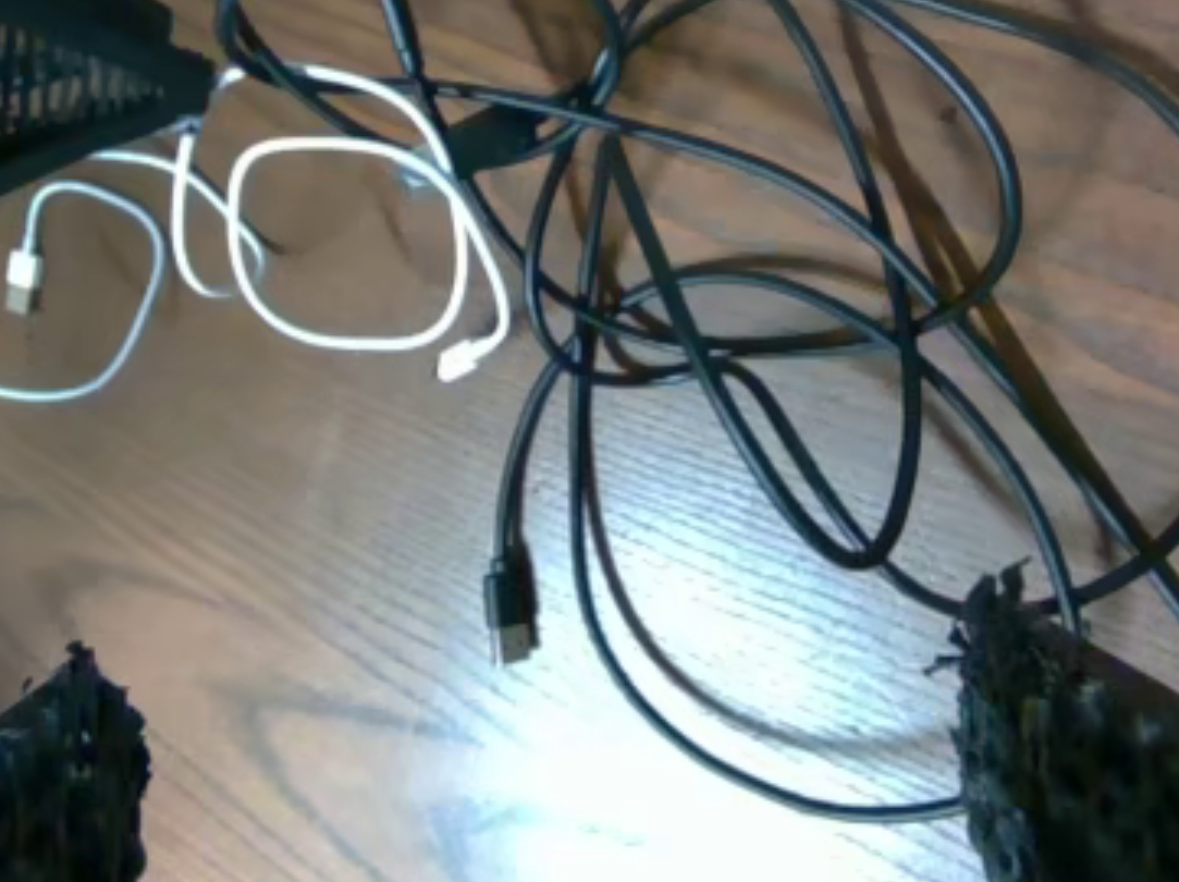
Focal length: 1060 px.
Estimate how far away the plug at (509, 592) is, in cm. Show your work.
True size ≈ 3.7 cm
Endpoints: (509, 547), (509, 661)
Size in pixels = 661 − 547 = 114 px
Distance from the camera = focal length × true size / size in pixels = 1060 × 3.7 / 114 = 34.4 cm
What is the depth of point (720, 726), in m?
0.331
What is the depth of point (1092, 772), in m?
0.073
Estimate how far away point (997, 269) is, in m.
0.275
